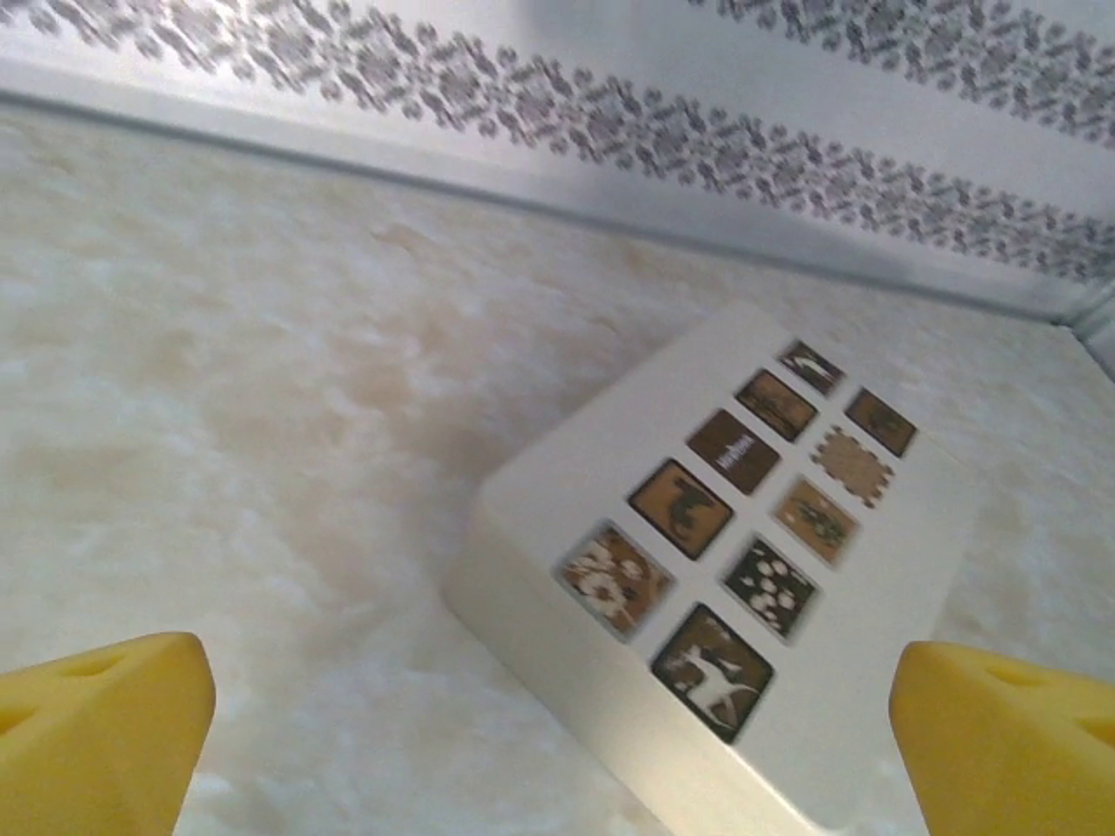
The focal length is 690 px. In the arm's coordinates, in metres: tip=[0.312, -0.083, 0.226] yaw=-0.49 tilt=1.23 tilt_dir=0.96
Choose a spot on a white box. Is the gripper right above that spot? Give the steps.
White box: pixel (750, 727)
Spot straight below the gripper: below the picture
Offset right in the picture ≈ 0.119 m
Offset up in the picture ≈ 0.049 m
Picture right, in the arm's axes = (cos(yaw), sin(yaw)) = (cos(-0.49), sin(-0.49)) = (0.882, -0.471)
Picture up, in the arm's axes = (-sin(yaw), cos(yaw)) = (0.471, 0.882)
Move = offset right × picture right + offset up × picture up = 0.119 × (0.882, -0.471) + 0.049 × (0.471, 0.882) = (0.128, -0.013) m
Target = tip + move = (0.312, -0.083) + (0.128, -0.013) = (0.440, -0.096) m
Length of the move = √(0.128² + (-0.013)²) = 0.129 m
Lined up (within 0.02 m)? 0.129 ≥ 0.02, so no
